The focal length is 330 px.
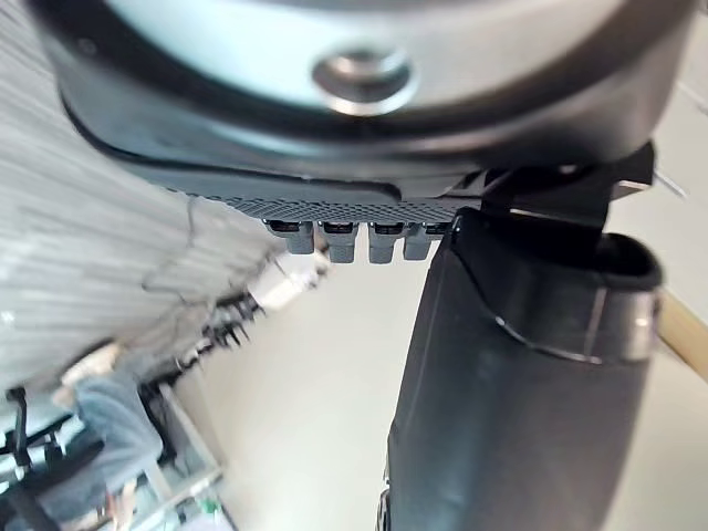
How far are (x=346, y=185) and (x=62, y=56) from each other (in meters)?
0.042

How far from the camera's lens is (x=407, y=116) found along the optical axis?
1.80 inches

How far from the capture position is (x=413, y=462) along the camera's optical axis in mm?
67

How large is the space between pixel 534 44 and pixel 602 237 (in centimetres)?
3.1

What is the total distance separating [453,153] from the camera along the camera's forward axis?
0.156 feet

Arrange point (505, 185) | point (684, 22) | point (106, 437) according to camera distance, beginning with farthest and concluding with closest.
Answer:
1. point (106, 437)
2. point (505, 185)
3. point (684, 22)

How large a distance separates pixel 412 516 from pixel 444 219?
0.064 m

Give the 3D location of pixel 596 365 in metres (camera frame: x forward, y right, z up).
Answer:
(0.049, 0.034, -0.012)

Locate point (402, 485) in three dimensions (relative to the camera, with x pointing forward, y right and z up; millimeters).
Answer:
(70, 7, -43)

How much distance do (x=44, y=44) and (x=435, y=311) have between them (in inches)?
2.76

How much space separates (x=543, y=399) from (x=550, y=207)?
3.0 cm

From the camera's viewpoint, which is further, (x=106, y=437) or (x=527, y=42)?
(x=106, y=437)

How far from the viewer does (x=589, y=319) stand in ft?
0.157

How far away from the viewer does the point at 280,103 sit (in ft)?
0.146

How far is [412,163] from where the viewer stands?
0.163 feet

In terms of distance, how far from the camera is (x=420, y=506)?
2.58 inches

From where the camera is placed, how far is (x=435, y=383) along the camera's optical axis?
6.2 cm

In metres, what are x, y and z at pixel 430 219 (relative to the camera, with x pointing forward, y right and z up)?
(0.077, 0.015, 0.015)

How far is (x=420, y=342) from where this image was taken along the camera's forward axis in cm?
6.8

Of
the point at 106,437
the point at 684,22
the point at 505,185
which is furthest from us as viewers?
the point at 106,437

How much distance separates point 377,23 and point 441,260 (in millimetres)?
39

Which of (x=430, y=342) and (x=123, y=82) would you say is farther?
(x=430, y=342)
